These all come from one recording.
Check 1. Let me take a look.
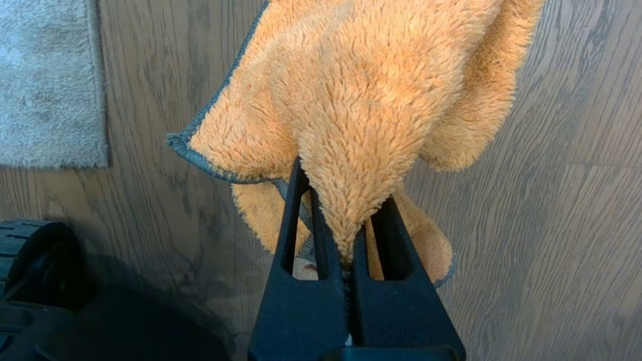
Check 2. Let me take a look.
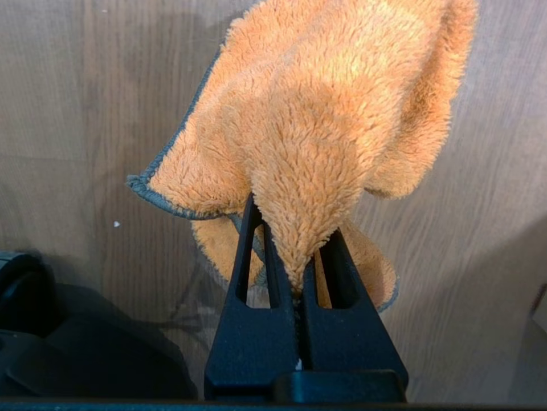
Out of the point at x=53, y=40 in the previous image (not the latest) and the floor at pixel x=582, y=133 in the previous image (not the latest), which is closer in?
The point at x=53, y=40 in the previous image (not the latest)
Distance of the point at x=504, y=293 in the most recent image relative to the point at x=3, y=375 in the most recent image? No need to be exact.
About 60 cm
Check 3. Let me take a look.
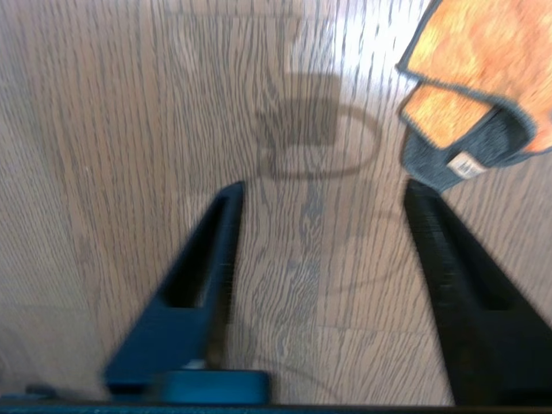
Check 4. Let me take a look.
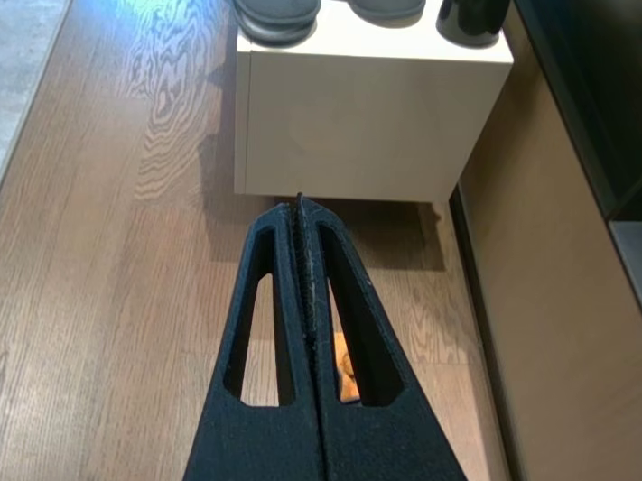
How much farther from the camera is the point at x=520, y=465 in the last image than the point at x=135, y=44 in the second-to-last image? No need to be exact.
58 cm
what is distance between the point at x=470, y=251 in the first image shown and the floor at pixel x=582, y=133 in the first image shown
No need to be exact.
About 19 cm
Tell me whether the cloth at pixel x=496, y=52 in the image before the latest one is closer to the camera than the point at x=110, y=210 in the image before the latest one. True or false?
True
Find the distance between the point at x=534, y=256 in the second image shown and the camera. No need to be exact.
About 50 cm
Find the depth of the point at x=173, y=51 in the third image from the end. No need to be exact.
About 39 cm
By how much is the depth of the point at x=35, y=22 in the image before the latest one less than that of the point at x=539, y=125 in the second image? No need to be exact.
14 cm
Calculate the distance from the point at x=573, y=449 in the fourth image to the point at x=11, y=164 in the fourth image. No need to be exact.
About 108 cm
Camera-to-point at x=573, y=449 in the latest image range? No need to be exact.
About 74 cm
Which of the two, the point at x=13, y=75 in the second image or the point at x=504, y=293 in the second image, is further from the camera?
The point at x=504, y=293 in the second image
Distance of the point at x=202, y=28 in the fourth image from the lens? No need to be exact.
About 146 cm
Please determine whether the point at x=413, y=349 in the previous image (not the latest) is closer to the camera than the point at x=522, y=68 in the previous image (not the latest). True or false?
False
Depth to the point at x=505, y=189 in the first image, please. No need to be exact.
About 47 cm
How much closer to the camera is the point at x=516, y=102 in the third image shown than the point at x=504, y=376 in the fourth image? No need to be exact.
71 cm
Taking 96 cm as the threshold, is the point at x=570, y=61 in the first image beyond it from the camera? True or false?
False
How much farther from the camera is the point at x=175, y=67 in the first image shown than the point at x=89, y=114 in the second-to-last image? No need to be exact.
9 cm
